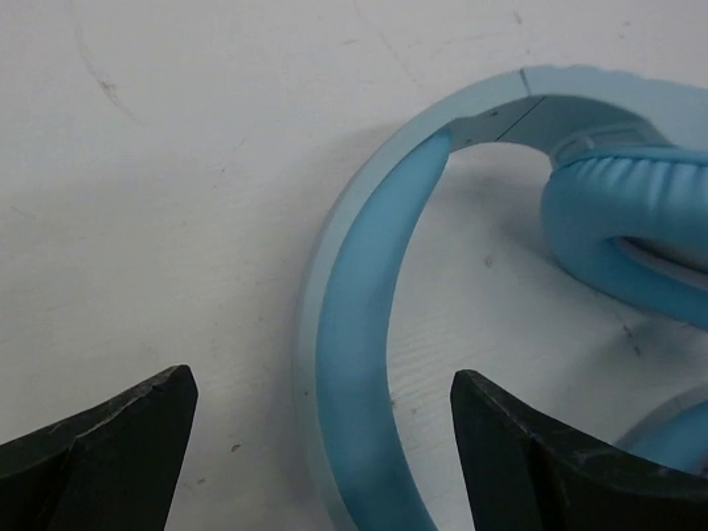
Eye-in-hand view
**If this photo were rotated 90 degrees clockwise, would the padded headband at (565, 113) end up nearer the top or bottom?**
Bottom.

**If this shot were printed on clear film and looked at from the front, would the padded earcup at (703, 204) appear on the left or right of the padded headband at (565, 113)?**
Right.

**If the gripper slid straight sideways into the headphones at (657, 205), which side of the headphones at (657, 205), as the camera sees it, would take the hit, left or right?**
Left.

